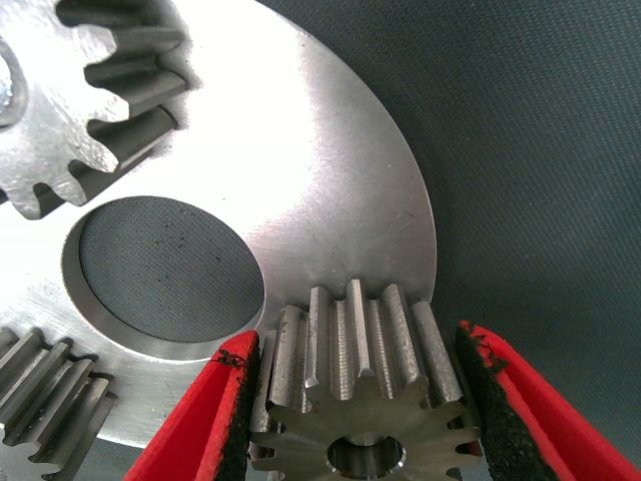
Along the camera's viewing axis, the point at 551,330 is 11.2 cm out.
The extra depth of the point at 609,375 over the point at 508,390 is 5.1 cm.
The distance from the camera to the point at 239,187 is 8.6 cm.
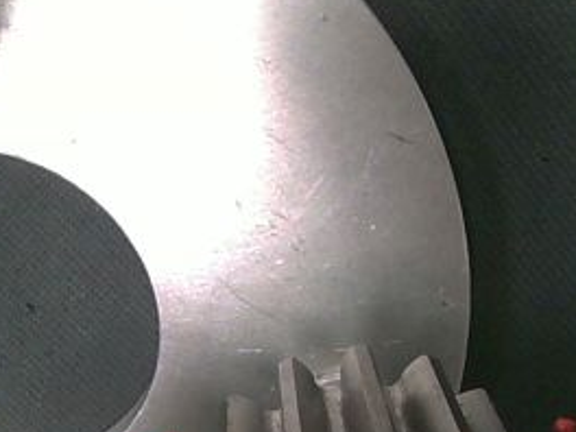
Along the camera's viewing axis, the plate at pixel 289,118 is 11.0 cm out.
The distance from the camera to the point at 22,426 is 12.7 cm.
